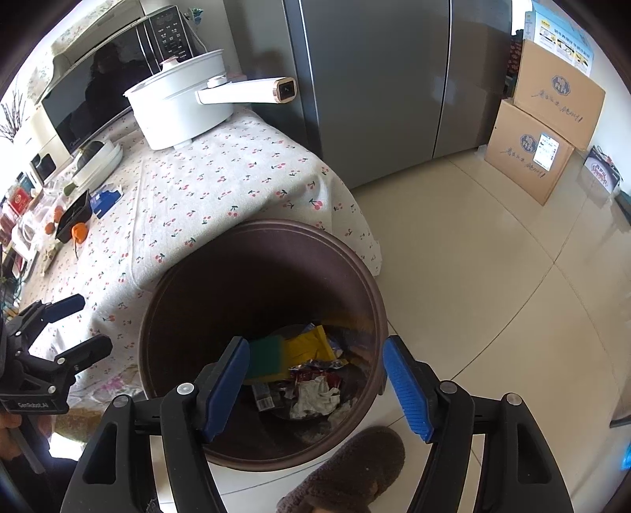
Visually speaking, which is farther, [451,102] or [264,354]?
[451,102]

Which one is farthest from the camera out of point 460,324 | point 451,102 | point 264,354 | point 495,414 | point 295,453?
point 451,102

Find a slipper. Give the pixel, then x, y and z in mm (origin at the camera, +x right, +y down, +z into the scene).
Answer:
[355,470], at (63, 313, 300)

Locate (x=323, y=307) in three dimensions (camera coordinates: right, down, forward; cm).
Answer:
(1.0, 4.9, 39.1)

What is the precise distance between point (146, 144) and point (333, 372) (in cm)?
71.8

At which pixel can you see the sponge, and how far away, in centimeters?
(266,355), 41.4 centimeters

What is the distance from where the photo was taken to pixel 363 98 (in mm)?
406

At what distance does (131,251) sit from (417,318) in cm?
51.5

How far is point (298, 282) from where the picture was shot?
345 mm

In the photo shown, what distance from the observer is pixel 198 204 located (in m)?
0.259

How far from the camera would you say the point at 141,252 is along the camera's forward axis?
0.746 ft

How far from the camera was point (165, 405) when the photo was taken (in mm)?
60

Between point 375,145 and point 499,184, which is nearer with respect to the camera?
point 375,145

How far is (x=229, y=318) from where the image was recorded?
0.354 meters

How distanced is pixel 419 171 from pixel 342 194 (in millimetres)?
546

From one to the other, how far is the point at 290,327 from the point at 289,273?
181mm

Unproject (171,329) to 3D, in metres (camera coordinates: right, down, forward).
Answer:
(-0.177, 0.063, 0.252)

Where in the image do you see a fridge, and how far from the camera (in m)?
[394,79], 0.388 m

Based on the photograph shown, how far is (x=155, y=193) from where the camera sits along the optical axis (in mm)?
299

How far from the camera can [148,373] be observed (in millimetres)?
193
